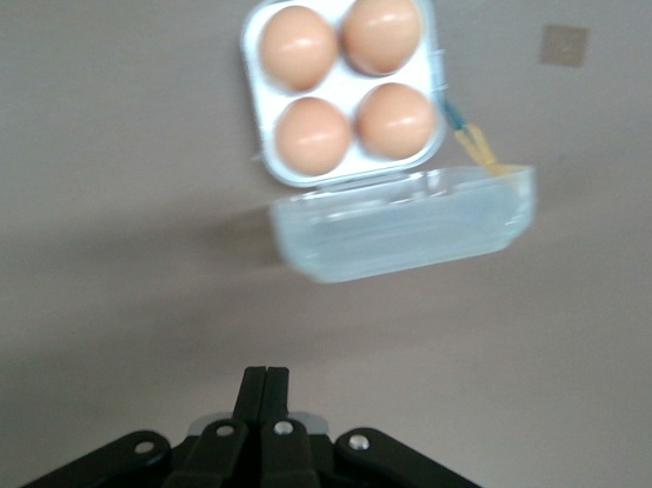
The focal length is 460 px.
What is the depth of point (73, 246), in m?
0.289
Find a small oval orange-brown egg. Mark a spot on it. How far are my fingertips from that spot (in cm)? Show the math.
Where the fingertips would meet: pixel (266, 393), depth ≈ 16.4 cm
Small oval orange-brown egg: pixel (313, 131), depth ≈ 23.3 cm
Ahead = object depth - fingertip depth = 23.3 - 16.4 = 6.9 cm
Right of the fingertips ≈ 2.0 cm
Down from the fingertips ≈ -10.8 cm
Distance = √(ahead² + right² + down²) = √(6.9² + 2.0² + (-10.8)²) = 13.0 cm
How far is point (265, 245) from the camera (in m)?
0.297
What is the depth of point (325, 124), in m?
0.234
